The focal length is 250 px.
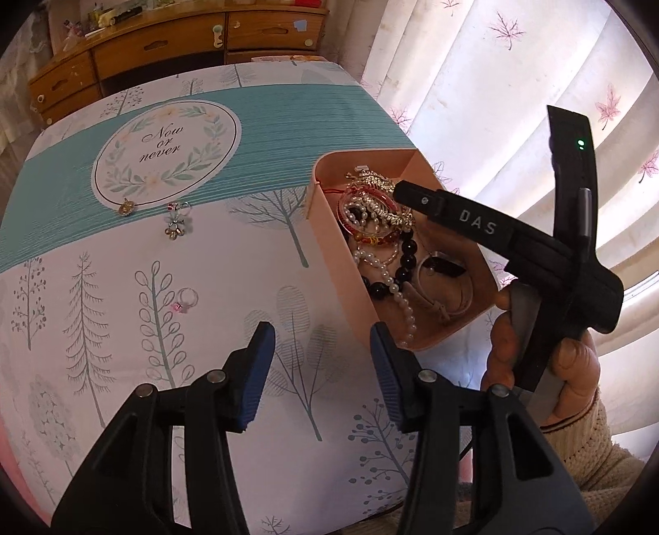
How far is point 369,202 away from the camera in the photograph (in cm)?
21.8

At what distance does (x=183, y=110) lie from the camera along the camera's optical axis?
26.0 centimetres

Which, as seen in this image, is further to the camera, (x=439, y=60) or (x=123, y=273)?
(x=439, y=60)

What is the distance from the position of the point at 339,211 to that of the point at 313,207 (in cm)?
2.5

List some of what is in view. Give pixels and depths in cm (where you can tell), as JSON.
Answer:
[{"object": "pale watch strap", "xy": [448, 305]}, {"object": "bench", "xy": [231, 263], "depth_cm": 19.6}, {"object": "pink stone", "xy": [186, 299], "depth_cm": 17.5}, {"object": "small gold pendant", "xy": [126, 207], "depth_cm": 18.4}, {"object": "pearl strand", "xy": [396, 294]}, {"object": "black bead bracelet", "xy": [406, 257]}]

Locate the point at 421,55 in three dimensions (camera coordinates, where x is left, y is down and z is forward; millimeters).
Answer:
(-200, -443, 368)

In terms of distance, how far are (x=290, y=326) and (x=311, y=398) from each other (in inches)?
2.28

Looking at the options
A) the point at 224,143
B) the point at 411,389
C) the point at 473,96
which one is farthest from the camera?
the point at 473,96

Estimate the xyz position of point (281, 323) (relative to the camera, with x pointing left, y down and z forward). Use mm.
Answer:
(36, 43, 187)

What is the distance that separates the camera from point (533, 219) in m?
0.256

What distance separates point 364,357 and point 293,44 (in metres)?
0.982

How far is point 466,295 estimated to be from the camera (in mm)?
220

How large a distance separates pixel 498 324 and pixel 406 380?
0.313ft

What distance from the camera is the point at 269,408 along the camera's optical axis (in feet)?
0.524

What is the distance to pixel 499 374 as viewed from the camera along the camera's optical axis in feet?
0.404

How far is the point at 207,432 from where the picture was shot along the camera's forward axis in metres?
0.051

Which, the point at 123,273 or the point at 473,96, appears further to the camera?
the point at 473,96

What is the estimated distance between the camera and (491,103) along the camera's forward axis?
291 millimetres
